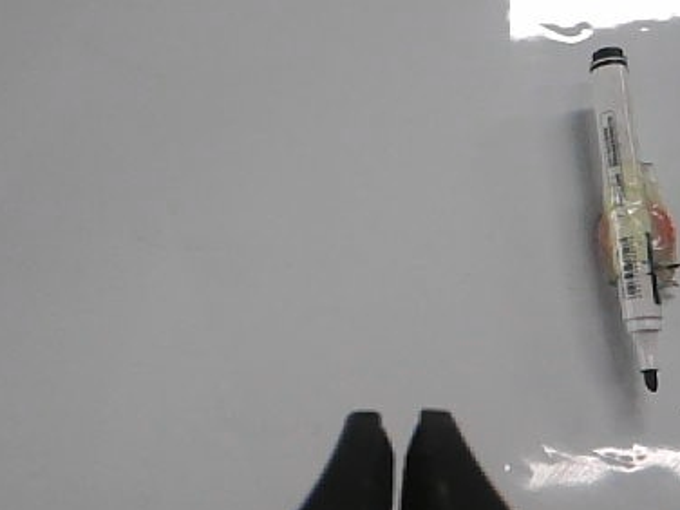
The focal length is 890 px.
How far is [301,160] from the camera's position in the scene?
38.7 cm

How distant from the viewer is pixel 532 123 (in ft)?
1.242

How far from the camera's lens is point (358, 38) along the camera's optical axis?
1.321 ft

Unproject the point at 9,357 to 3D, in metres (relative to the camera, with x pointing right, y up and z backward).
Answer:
(-0.133, -0.041, -0.375)

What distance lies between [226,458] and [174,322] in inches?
2.34

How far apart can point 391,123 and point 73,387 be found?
0.170m

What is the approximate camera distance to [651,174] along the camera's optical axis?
35.2 centimetres

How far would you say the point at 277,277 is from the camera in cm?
37.1

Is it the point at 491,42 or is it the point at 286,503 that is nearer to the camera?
the point at 286,503

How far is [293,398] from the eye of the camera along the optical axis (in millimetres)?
355

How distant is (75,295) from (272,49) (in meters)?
0.138

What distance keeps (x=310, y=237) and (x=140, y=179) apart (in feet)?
0.265

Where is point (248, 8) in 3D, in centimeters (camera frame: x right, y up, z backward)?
(-4.2, 11.5, -41.5)

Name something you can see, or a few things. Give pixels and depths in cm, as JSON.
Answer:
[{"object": "board", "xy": [183, 187], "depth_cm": 39.0}, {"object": "marker", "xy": [628, 241], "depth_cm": 33.0}]

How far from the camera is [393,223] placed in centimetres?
37.2

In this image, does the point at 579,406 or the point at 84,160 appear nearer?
the point at 579,406

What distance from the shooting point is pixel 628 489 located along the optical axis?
0.332 m
